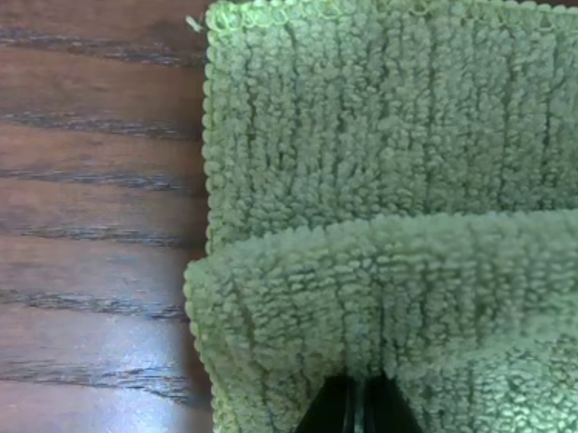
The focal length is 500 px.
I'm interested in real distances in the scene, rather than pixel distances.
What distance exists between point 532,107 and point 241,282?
0.058 metres

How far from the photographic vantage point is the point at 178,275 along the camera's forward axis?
9.5 cm

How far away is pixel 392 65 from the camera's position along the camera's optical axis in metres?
0.082

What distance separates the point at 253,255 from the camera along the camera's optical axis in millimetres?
85

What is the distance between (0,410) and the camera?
0.101m

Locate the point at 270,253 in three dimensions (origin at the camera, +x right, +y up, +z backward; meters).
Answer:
(-0.003, -0.006, -0.084)

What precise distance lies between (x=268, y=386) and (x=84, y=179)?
0.048m

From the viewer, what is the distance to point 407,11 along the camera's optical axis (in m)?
0.082

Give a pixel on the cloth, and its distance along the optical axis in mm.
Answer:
[521, 299], 80 mm

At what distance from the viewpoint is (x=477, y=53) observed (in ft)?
0.269

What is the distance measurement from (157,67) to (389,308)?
0.057 meters

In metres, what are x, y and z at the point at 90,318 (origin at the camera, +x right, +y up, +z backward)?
(-0.036, -0.019, -0.097)

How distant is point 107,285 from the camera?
3.77 inches

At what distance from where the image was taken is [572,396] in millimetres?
85

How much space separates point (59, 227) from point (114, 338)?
0.074 ft
